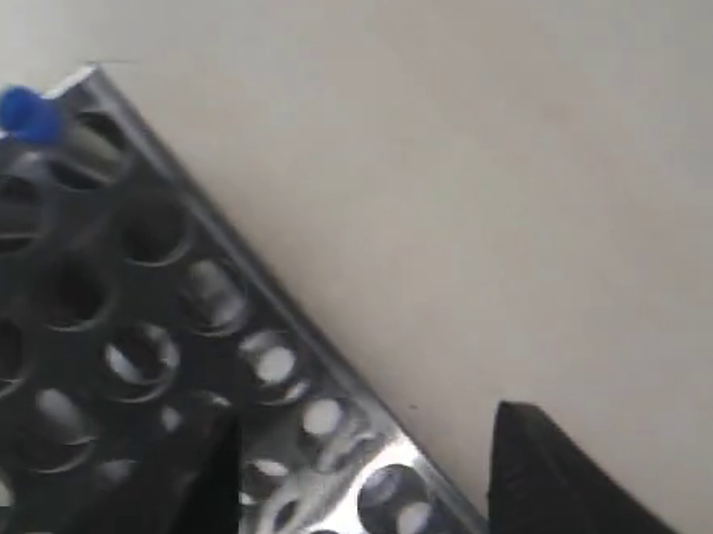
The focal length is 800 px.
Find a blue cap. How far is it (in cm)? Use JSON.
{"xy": [23, 114], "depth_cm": 17.7}
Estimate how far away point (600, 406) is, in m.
0.334
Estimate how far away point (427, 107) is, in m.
0.324
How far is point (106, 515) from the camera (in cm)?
8.3
